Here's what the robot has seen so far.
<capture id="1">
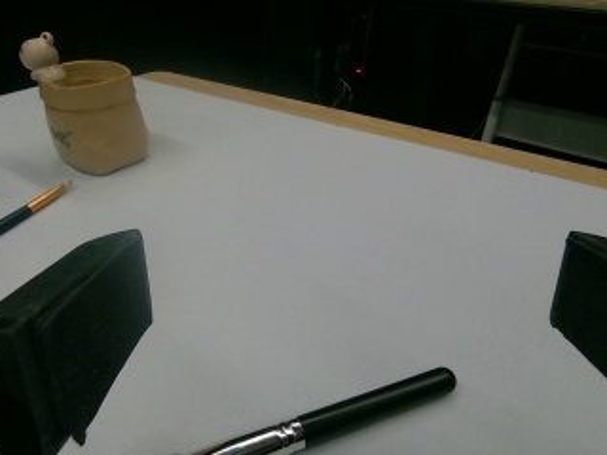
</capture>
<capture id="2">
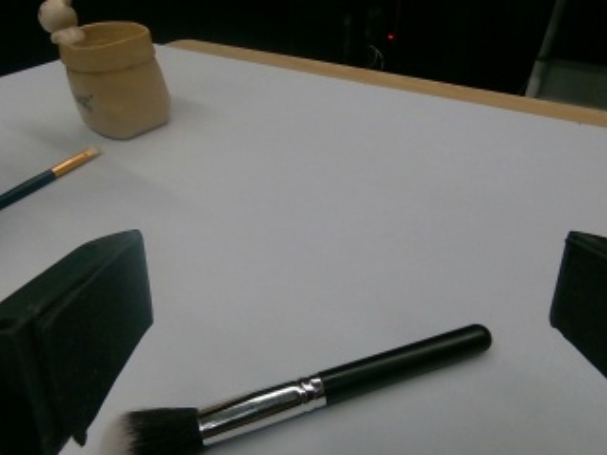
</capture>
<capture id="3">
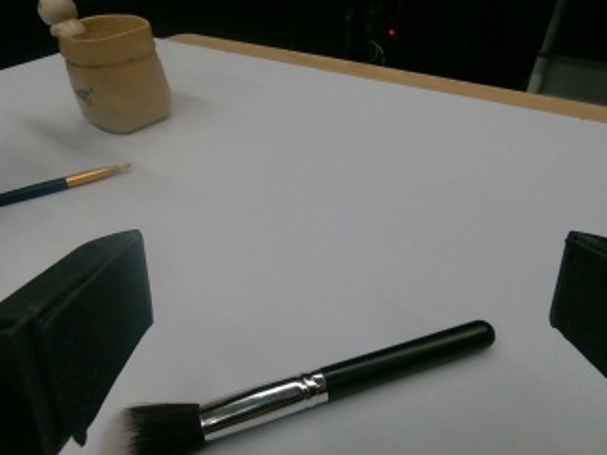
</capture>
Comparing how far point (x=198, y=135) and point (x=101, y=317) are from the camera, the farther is point (x=198, y=135).
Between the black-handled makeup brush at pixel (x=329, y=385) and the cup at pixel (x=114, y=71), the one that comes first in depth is the black-handled makeup brush.
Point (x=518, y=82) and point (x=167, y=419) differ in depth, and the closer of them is point (x=167, y=419).
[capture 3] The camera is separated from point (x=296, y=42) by 149cm.
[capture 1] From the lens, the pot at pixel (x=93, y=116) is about 32cm away.
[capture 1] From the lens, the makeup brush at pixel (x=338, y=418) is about 16cm away.
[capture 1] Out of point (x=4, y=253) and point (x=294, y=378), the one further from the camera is point (x=4, y=253).
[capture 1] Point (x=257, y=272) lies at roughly 25cm from the camera.
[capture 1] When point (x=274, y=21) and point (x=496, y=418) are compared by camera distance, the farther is point (x=274, y=21).
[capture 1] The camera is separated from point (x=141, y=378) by 19cm.
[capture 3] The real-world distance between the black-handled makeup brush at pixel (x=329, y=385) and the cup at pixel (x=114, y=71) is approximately 29cm.
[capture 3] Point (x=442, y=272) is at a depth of 21cm.
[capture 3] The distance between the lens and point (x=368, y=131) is 33cm.
